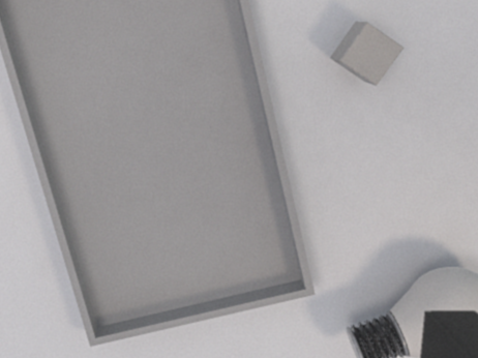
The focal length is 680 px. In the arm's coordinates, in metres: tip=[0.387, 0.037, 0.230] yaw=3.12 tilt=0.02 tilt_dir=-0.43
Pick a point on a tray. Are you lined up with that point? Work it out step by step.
Tray: pixel (150, 121)
Spot straight below the gripper: (154, 121)
Gap right in the image ~ -0.003 m
Gap up in the image ~ 0.001 m
Image right, in the arm's axes = (cos(yaw), sin(yaw)) = (cos(3.12), sin(3.12)) = (-1.000, 0.022)
Image up, in the arm's axes = (-sin(yaw), cos(yaw)) = (-0.022, -1.000)
Move = gap right * image right + gap up * image up = -0.003 * (-1.000, 0.022) + 0.001 * (-0.022, -1.000) = (0.003, -0.001) m
Goal = tip + move = (0.387, 0.037) + (0.003, -0.001) = (0.390, 0.036) m
Distance to move = sqrt(0.003**2 + (-0.001)**2) = 0.003 m
Lined up (within 0.02 m)? 0.003 < 0.02, so yes
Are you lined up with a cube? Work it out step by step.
Cube: pixel (366, 52)
Spot straight below the gripper: (154, 121)
Gap right in the image ~ 0.108 m
Gap up in the image ~ 0.040 m
Image right, in the arm's axes = (cos(yaw), sin(yaw)) = (cos(3.12), sin(3.12)) = (-1.000, 0.022)
Image up, in the arm's axes = (-sin(yaw), cos(yaw)) = (-0.022, -1.000)
Move = gap right * image right + gap up * image up = 0.108 * (-1.000, 0.022) + 0.040 * (-0.022, -1.000) = (-0.109, -0.038) m
Goal = tip + move = (0.387, 0.037) + (-0.109, -0.038) = (0.278, -0.001) m
Distance to move = sqrt((-0.109)**2 + (-0.038)**2) = 0.115 m
Lined up (within 0.02 m)? 0.115 >= 0.02, so no
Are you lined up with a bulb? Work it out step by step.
Bulb: pixel (410, 314)
Spot straight below the gripper: (154, 121)
Gap right in the image ~ 0.137 m
Gap up in the image ~ -0.097 m
Image right, in the arm's axes = (cos(yaw), sin(yaw)) = (cos(3.12), sin(3.12)) = (-1.000, 0.022)
Image up, in the arm's axes = (-sin(yaw), cos(yaw)) = (-0.022, -1.000)
Move = gap right * image right + gap up * image up = 0.137 * (-1.000, 0.022) + (-0.097) * (-0.022, -1.000) = (-0.135, 0.100) m
Goal = tip + move = (0.387, 0.037) + (-0.135, 0.100) = (0.252, 0.137) m
Distance to move = sqrt((-0.135)**2 + 0.100**2) = 0.168 m
Lined up (within 0.02 m)? 0.168 >= 0.02, so no
